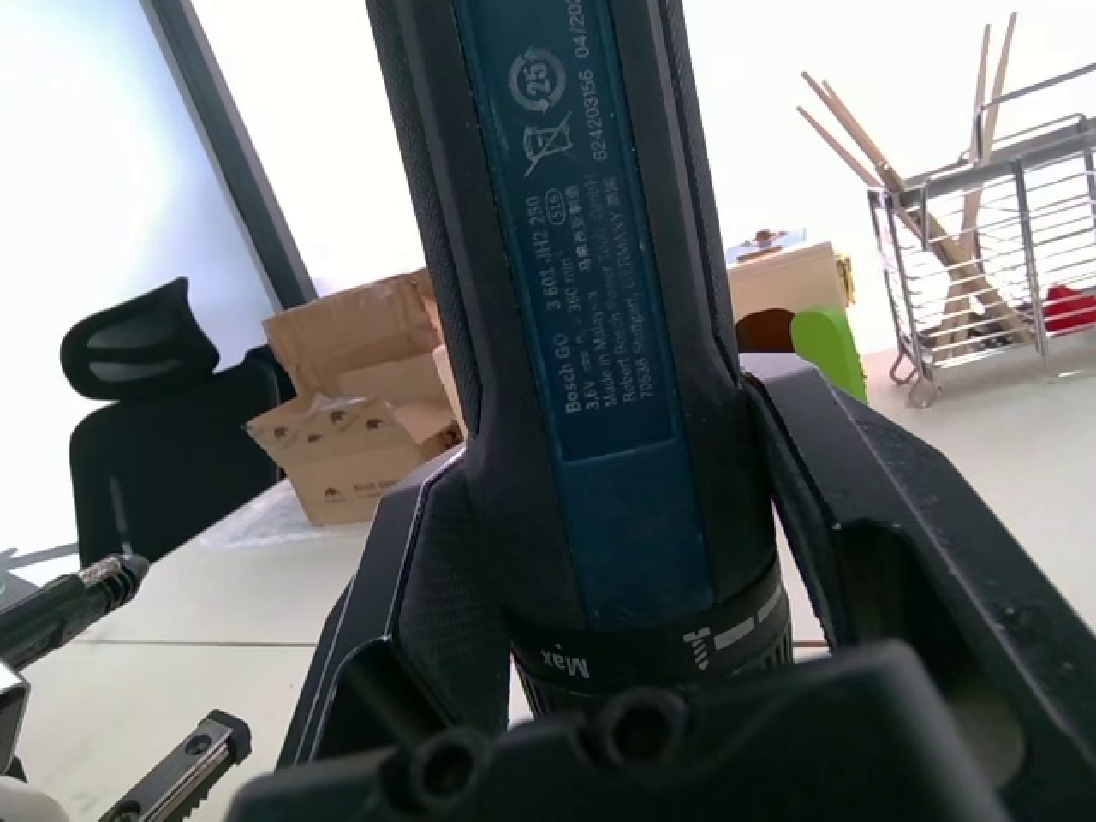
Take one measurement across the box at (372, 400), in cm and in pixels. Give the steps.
True size ≈ 16.7 cm
Edge pixels: (252, 435), (441, 381)
Apparent size = √((441 - 252)² + (435 - 381)²) = 197 px
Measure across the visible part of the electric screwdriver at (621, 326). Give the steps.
True size ≈ 3.1 cm
Edge pixels: (453, 360), (728, 305)
Apparent size = √((728 - 453)² + (360 - 305)²) = 280 px
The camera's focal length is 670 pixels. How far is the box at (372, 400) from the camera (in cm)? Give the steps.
Depth = focal length · true size / apparent size = 670 · 16.7 / 197 = 56.8 cm
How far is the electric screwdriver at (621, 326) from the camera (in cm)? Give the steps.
Depth = focal length · true size / apparent size = 670 · 3.1 / 280 = 7.4 cm
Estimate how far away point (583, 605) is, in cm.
7.7
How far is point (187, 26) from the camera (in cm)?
103.3
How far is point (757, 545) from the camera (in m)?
0.077
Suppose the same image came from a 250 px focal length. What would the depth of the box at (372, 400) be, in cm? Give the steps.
Depth = focal length · true size / apparent size = 250 · 16.7 / 197 = 21.2 cm
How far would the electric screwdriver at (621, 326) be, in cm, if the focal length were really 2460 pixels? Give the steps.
Depth = focal length · true size / apparent size = 2460 · 3.1 / 280 = 27.2 cm
